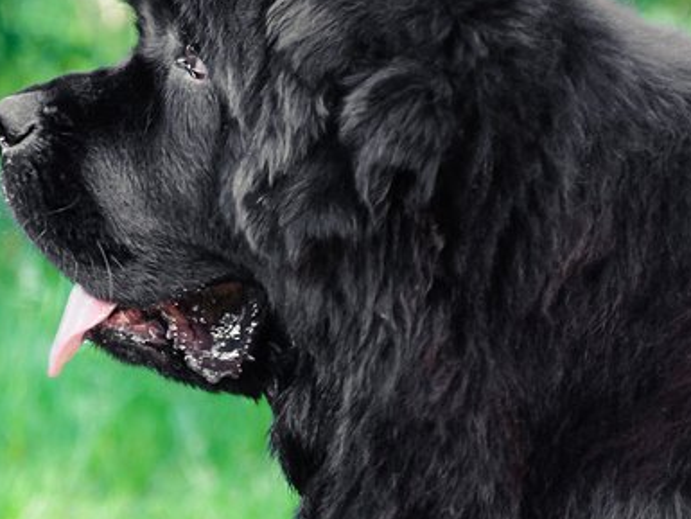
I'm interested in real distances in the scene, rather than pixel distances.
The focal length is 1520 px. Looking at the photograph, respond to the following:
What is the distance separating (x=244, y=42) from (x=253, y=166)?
0.21m

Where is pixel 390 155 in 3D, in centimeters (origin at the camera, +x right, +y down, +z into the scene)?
(7, -16, 227)

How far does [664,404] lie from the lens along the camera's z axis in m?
2.27

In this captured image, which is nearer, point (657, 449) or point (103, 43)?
point (657, 449)

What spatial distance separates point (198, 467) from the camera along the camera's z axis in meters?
5.60

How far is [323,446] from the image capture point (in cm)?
254

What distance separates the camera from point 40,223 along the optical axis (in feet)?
9.15

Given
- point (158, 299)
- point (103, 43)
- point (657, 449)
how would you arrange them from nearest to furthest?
point (657, 449) < point (158, 299) < point (103, 43)

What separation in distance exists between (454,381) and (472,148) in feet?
1.17

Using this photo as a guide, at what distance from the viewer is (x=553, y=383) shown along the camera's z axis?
2.31 m

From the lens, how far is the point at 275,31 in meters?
2.43

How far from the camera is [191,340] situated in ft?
9.07

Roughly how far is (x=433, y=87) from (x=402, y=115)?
0.21 ft

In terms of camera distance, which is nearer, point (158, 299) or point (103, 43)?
point (158, 299)

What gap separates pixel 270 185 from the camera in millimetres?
2438

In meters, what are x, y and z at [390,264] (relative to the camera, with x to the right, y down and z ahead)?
(0.07, 0.01, 2.35)

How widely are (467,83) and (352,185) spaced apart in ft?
0.77

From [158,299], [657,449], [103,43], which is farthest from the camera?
[103,43]

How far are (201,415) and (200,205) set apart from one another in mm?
3359

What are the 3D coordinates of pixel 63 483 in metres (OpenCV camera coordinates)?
(-0.97, 0.77, 5.21)

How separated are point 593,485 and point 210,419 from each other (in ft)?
12.2

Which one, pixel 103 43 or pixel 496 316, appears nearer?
pixel 496 316

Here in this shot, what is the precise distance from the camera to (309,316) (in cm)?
246
